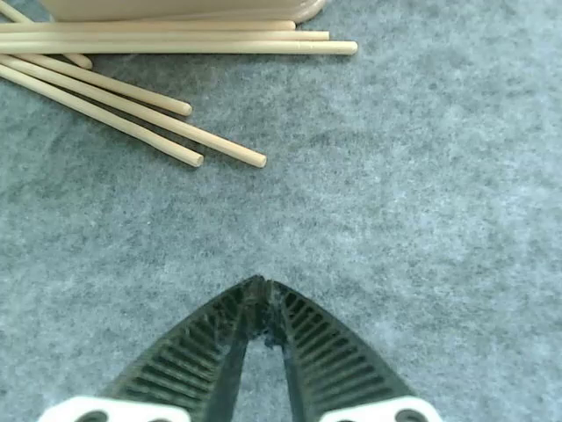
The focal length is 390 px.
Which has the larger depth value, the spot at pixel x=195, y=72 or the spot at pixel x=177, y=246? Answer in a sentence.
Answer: The spot at pixel x=195, y=72 sits farther back.
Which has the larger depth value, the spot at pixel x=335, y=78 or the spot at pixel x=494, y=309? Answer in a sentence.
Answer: The spot at pixel x=335, y=78 sits farther back.
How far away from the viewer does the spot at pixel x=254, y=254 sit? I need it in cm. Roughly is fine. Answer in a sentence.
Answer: The camera is 16 centimeters from the spot at pixel x=254, y=254.
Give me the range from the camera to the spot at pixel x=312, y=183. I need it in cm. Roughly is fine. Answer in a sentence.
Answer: It's about 16 centimeters away.
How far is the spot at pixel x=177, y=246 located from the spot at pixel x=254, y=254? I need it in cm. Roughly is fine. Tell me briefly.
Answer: Straight line: 3 centimeters.
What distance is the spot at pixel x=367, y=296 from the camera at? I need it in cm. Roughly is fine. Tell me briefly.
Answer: 15 centimeters from the camera.
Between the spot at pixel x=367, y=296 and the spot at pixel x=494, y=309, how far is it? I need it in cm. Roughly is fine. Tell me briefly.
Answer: Roughly 4 centimeters in a straight line.
